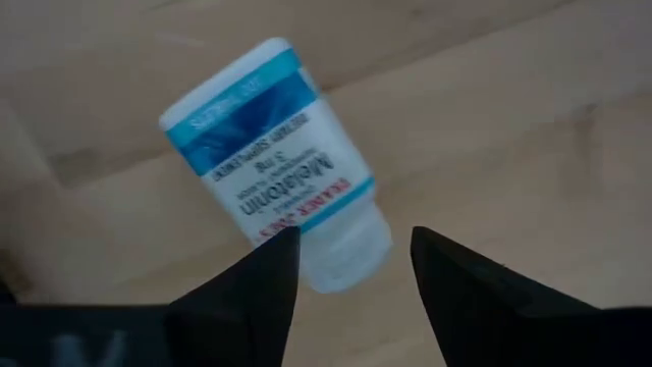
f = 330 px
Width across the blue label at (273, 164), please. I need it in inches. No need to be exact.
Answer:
2 inches
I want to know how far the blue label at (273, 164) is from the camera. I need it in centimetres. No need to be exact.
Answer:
About 11 centimetres.
